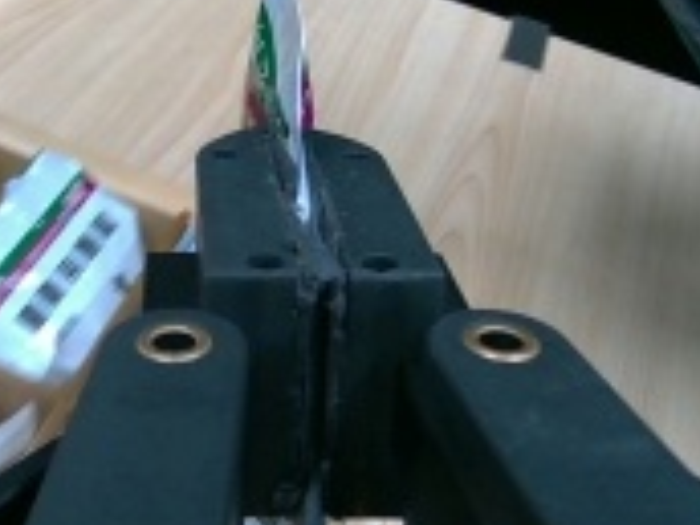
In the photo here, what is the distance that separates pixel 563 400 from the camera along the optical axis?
0.073 m

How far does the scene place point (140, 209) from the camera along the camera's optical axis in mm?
255

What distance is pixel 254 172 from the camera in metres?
0.103

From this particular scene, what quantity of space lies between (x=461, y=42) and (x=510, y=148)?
8.4 cm

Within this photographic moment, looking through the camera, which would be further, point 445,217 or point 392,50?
point 392,50

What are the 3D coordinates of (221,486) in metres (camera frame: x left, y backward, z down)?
(0.009, -0.060, 0.015)

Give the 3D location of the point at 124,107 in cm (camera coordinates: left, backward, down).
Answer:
(10.3, -38.8, -7.0)

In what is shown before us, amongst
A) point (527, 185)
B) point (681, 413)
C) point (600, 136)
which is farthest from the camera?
point (600, 136)

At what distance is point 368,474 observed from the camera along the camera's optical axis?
0.292ft

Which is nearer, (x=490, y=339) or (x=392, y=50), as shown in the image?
(x=490, y=339)

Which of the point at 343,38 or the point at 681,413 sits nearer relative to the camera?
the point at 681,413

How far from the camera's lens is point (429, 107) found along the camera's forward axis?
17.28 inches

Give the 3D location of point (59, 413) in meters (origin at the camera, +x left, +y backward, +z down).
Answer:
(0.070, -0.207, 0.036)

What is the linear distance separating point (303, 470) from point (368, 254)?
22mm

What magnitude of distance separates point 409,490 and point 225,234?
0.031m

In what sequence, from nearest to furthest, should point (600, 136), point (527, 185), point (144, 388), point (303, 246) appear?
point (144, 388) < point (303, 246) < point (527, 185) < point (600, 136)

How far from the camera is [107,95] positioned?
15.40 inches

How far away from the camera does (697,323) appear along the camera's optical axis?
385 millimetres

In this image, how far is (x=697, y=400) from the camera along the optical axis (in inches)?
14.10

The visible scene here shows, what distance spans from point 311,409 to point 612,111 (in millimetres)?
415

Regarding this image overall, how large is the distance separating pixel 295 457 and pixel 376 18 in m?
0.420

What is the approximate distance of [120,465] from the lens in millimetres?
61

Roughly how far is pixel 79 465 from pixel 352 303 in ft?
0.105
